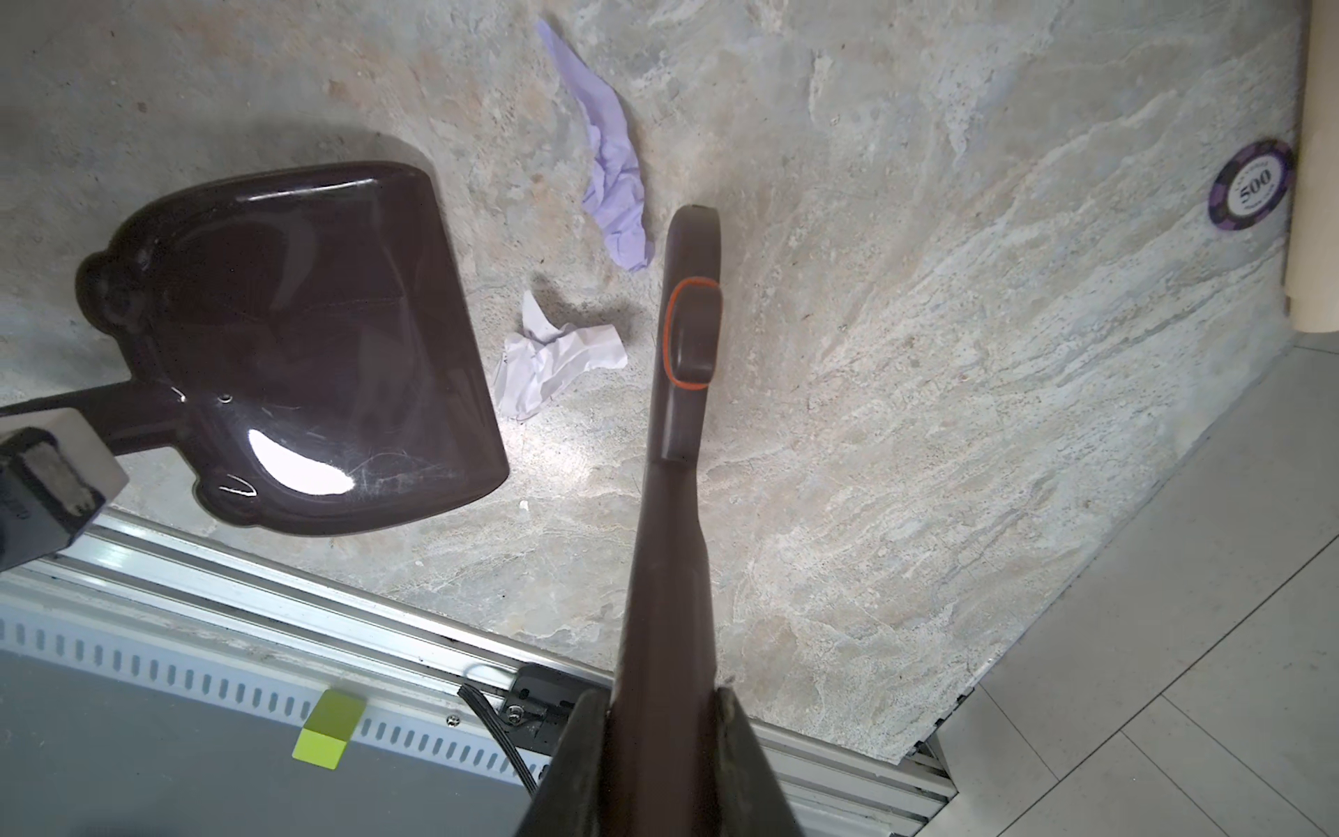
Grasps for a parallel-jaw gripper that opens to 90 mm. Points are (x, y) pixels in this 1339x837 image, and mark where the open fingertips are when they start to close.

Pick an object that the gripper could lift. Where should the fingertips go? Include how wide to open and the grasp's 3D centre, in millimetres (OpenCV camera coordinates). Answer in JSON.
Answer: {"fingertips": [[303, 703], [376, 725]], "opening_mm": 51, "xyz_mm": [-222, 177, 342]}

